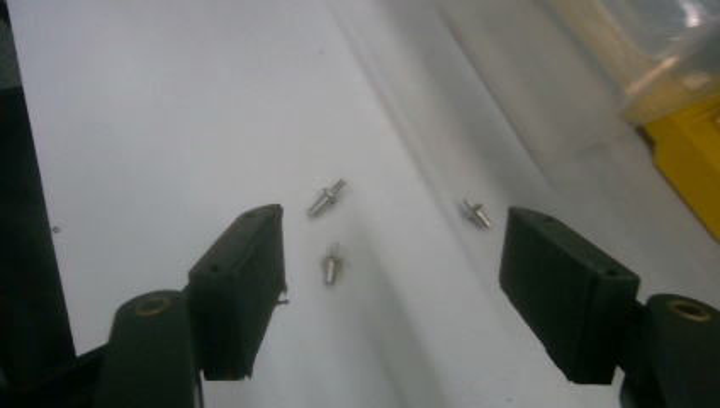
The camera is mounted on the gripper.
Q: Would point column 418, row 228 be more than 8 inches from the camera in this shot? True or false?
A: false
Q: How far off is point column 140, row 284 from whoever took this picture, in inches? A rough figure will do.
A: Maybe 6 inches.
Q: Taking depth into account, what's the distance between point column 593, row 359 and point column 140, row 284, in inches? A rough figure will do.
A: Best guess: 6 inches.
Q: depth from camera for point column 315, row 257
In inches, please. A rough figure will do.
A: 6 inches from the camera.
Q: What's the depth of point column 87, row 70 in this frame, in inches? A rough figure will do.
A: Close to 7 inches.
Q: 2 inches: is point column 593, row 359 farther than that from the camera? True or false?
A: true
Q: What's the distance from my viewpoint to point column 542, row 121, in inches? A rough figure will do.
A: Approximately 8 inches.
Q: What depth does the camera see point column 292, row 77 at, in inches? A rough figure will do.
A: I'd say 8 inches.
